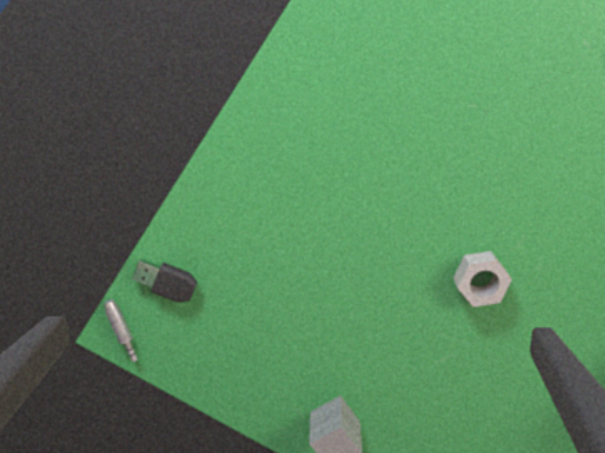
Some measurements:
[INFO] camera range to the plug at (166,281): 14.4 inches.
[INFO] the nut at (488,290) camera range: 14.3 inches.
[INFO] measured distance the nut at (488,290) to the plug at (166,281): 7.0 inches.
